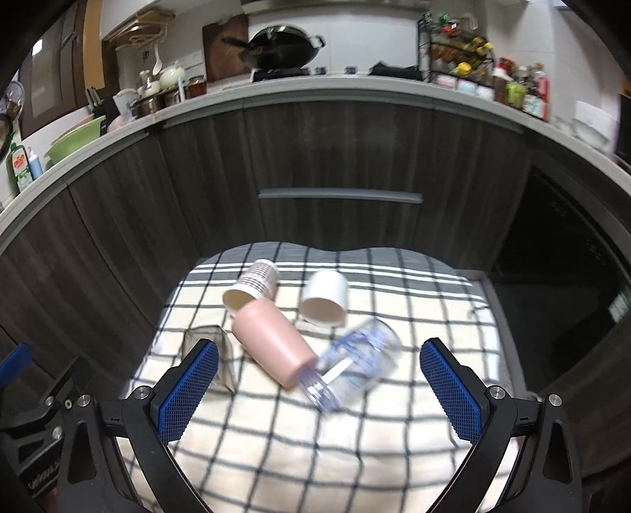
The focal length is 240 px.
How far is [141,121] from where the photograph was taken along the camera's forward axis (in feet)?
1.811

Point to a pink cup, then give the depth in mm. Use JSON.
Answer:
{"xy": [272, 347], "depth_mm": 277}

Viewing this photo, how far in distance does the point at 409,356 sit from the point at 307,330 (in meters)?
0.155

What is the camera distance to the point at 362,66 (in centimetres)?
87.8

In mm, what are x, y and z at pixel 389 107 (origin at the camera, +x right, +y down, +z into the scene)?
(209, -487, 582)

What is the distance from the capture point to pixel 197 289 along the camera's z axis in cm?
42.9

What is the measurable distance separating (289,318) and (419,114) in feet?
2.231

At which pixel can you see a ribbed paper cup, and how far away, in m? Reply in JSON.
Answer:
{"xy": [252, 284], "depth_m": 0.345}

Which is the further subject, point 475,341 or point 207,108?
point 207,108

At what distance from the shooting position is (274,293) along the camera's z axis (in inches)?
15.28

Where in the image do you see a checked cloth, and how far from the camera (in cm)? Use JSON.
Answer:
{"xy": [355, 434], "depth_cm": 24.5}

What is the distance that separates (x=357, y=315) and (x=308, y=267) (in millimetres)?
140

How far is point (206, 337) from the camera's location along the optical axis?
0.293 metres

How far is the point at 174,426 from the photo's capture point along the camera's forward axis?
61mm

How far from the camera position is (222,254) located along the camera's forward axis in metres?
0.502

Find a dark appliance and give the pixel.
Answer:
[571,257]

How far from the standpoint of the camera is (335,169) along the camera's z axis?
2.484 feet

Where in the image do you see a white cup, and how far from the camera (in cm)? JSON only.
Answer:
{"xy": [325, 299], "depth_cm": 32.0}

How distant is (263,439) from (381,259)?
37.3cm

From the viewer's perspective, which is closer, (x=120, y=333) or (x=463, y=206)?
(x=120, y=333)

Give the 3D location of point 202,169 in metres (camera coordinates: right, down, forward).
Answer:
(-0.444, -0.386, 0.789)

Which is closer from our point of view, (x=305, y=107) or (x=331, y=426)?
(x=331, y=426)
